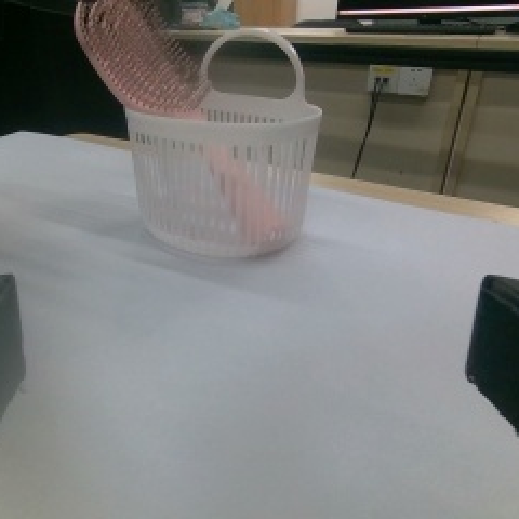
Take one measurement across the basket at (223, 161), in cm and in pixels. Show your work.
Physical span ~ 12.3 cm
Opposite edges: (134, 158), (316, 133)
Span in the image = sqrt((316 - 134)**2 + (158 - 133)**2) = 184 px
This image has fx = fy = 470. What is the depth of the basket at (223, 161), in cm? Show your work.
Distance = focal length * physical span / span in the image = 470 * 12.3 / 184 = 31.4 cm
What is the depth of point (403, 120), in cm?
137.1
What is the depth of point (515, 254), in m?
0.327
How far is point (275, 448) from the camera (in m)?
0.190
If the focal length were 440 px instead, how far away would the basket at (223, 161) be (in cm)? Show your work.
Distance = focal length * physical span / span in the image = 440 * 12.3 / 184 = 29.4 cm
